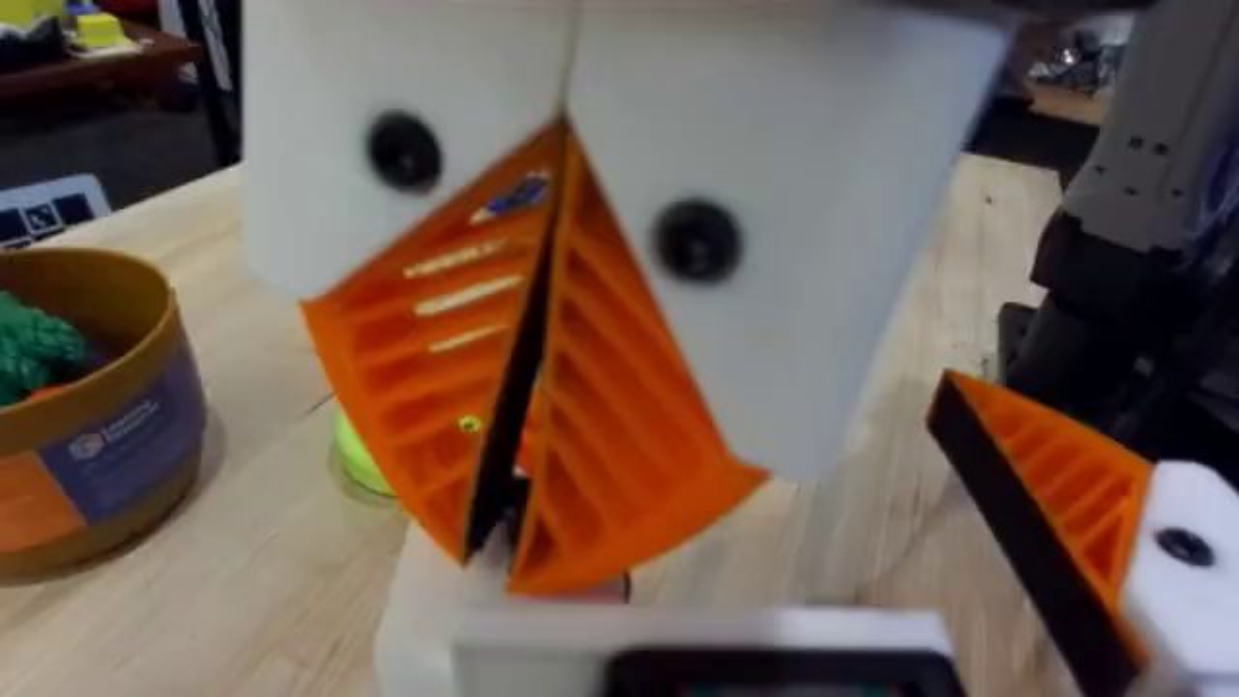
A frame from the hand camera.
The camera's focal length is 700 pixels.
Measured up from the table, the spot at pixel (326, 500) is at 0.0 inches.
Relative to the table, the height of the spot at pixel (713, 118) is 10.3 inches.
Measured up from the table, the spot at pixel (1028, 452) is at 7.0 inches.
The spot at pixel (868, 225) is 10.0 inches above the table.
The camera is 11.2 inches above the table.
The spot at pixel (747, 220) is 9.9 inches above the table.
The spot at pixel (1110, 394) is 1.4 inches above the table.
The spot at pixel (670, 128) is 10.2 inches above the table.
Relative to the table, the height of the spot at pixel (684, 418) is 8.7 inches.
